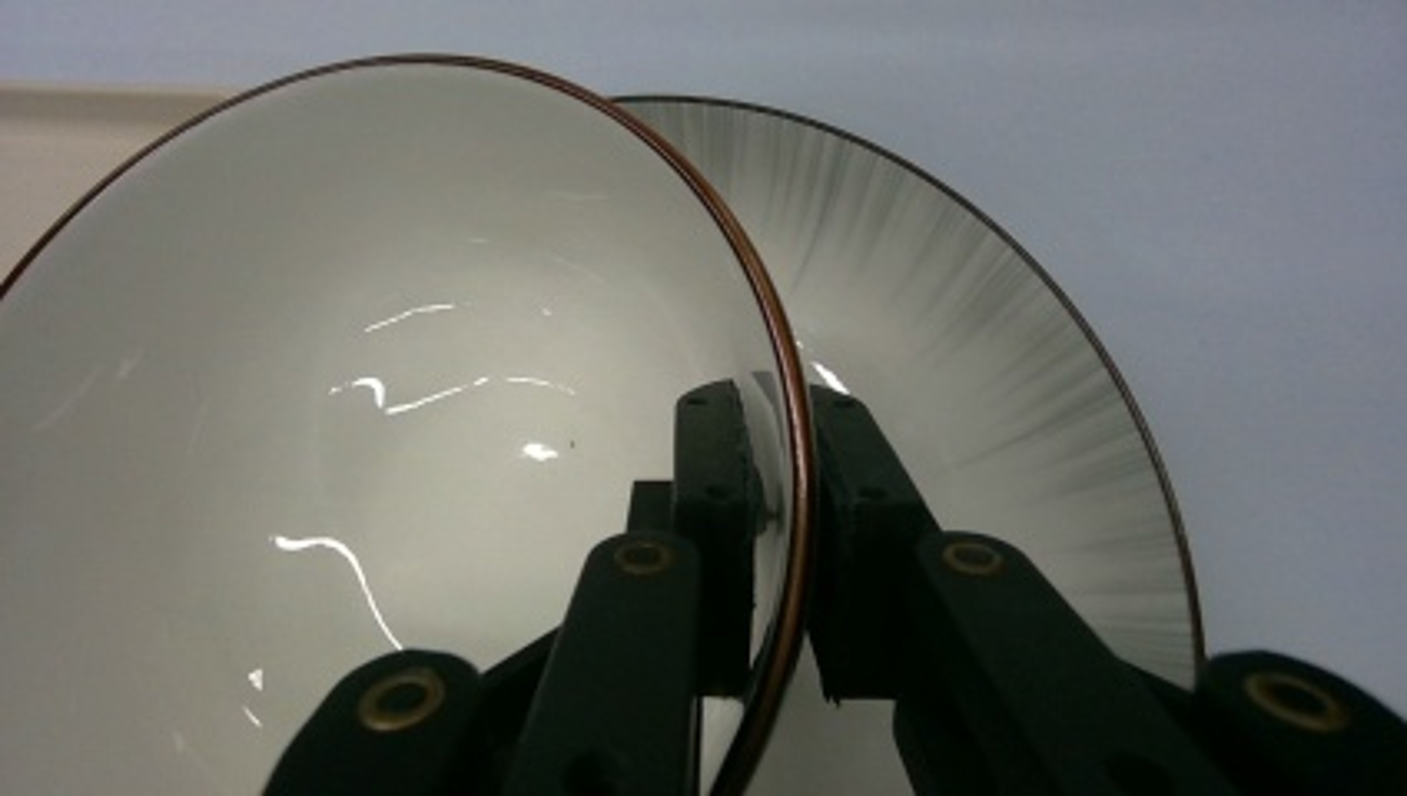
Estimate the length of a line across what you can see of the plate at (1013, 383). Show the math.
Real size ≈ 11.6 cm
Edges: (751, 108), (1200, 645)
Size in pixels = sqrt((1200 - 751)^2 + (645 - 108)^2) = 700 px
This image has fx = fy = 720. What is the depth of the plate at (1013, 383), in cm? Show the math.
Distance = focal length * real size / size in pixels = 720 * 11.6 / 700 = 11.9 cm
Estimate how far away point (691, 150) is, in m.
0.140
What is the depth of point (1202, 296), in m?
0.133
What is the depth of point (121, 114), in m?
0.192
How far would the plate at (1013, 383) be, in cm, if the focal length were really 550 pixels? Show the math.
Distance = focal length * real size / size in pixels = 550 * 11.6 / 700 = 9.1 cm
